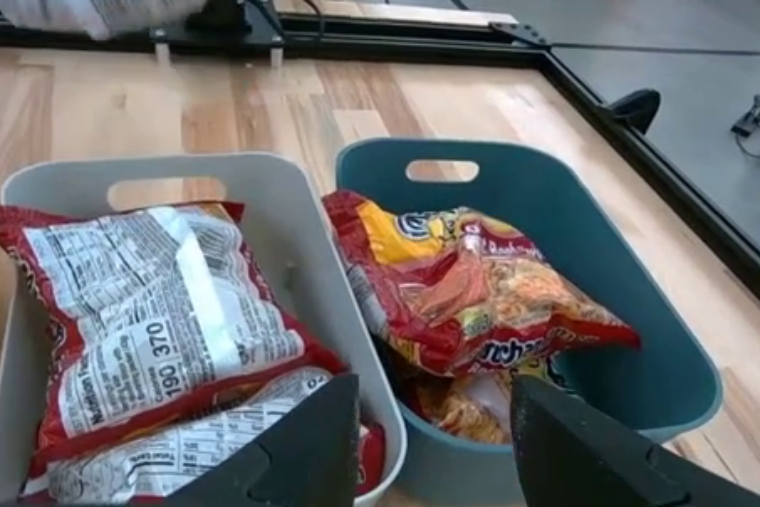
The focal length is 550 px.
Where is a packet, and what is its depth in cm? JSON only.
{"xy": [472, 308], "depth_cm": 20.3}
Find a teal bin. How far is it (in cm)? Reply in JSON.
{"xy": [651, 385], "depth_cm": 26.7}
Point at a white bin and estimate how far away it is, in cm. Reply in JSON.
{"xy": [62, 187], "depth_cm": 28.4}
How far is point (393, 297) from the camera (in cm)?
22.5
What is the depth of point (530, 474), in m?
0.09
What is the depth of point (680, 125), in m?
3.22
